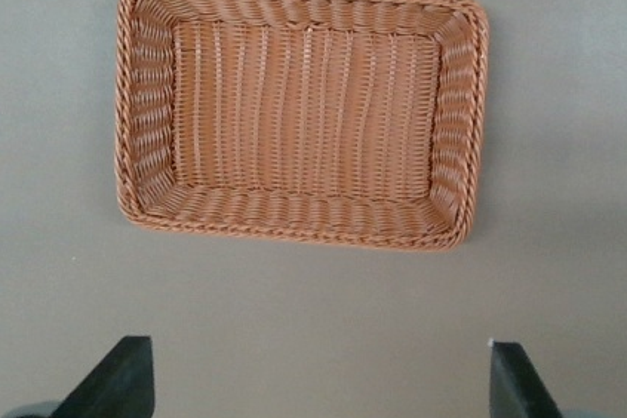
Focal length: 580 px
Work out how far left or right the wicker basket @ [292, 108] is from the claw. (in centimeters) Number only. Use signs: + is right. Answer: -5.9
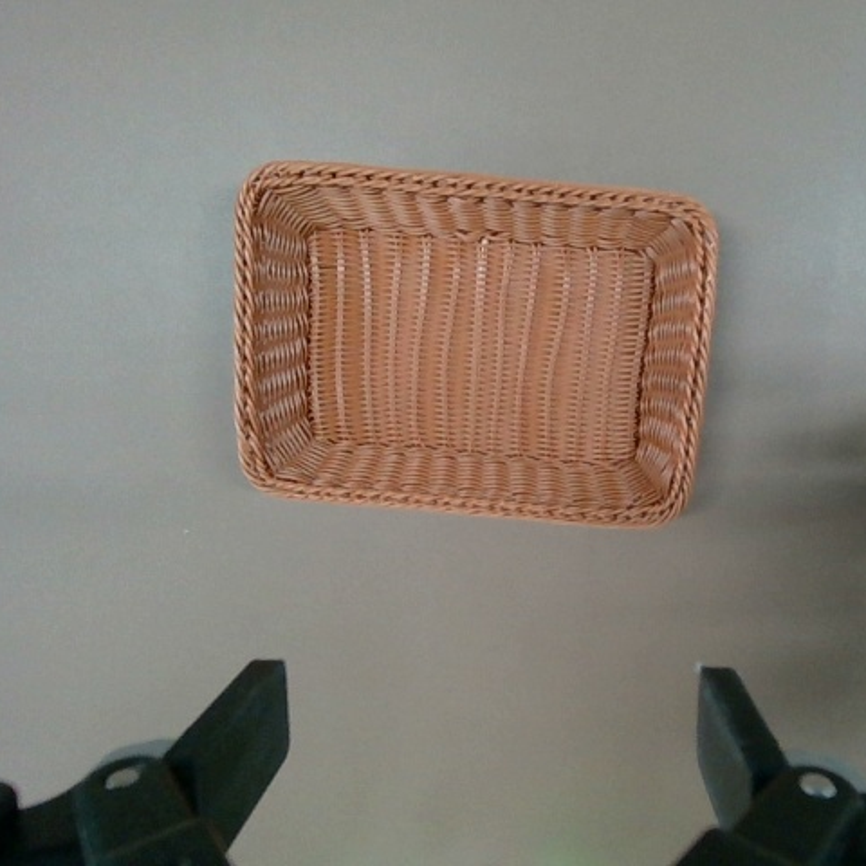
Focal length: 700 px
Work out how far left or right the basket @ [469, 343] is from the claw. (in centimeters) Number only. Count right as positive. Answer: -4.5
